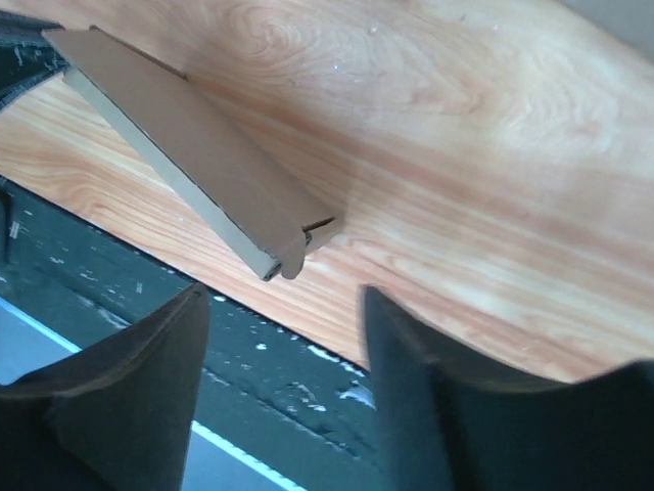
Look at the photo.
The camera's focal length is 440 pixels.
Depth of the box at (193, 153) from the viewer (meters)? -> 0.173 m
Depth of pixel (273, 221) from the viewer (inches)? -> 6.7 in
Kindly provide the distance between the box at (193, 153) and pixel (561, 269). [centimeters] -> 18.3 cm
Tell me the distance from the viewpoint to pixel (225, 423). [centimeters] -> 33.1 cm
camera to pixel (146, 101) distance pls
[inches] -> 6.8 in
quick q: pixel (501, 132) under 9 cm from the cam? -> no
